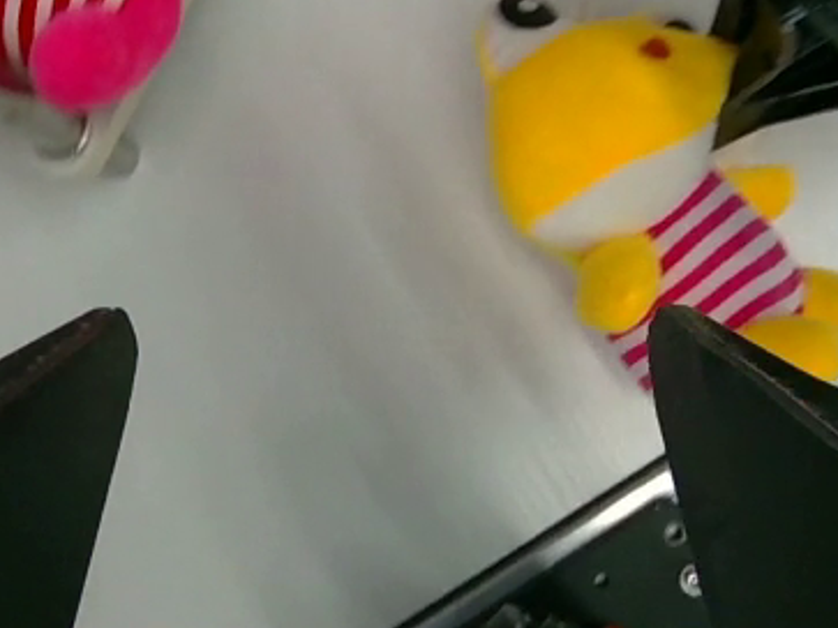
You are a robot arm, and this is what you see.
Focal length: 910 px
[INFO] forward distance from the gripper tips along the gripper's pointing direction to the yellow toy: 151 mm.
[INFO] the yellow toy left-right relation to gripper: Right.
